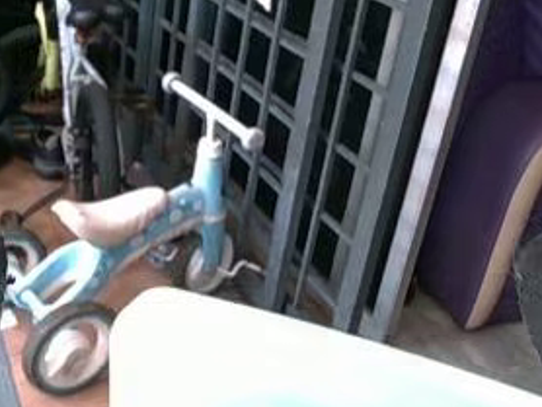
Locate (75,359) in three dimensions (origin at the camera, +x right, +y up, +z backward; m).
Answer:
(-0.326, -0.259, -1.300)

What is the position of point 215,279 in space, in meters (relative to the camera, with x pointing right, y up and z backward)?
(-0.113, -0.153, -1.605)

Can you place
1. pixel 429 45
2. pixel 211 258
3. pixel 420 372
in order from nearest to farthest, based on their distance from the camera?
pixel 420 372
pixel 429 45
pixel 211 258

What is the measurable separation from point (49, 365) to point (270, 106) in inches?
25.36

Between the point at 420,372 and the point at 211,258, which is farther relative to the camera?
the point at 211,258

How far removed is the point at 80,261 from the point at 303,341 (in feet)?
3.17

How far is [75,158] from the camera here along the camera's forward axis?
5.495ft

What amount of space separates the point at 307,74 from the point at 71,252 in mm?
533

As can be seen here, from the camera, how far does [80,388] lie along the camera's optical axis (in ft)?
4.38

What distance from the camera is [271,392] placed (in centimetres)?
52.0

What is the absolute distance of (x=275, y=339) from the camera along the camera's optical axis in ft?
1.69

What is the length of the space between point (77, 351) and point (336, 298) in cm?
47.4

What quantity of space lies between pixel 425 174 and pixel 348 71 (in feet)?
0.74

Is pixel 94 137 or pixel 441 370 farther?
pixel 94 137

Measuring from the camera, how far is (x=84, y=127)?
5.630 feet

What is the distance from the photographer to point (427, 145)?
1.39 meters

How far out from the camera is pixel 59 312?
4.152 feet

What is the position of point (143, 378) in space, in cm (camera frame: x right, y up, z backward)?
(-8.9, -12.1, -54.5)

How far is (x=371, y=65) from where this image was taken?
1.36 meters

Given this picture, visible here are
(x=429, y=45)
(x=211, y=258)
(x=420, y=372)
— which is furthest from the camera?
(x=211, y=258)

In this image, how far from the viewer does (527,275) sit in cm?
10.6

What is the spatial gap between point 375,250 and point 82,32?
0.85 meters

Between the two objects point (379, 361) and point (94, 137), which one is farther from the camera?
point (94, 137)
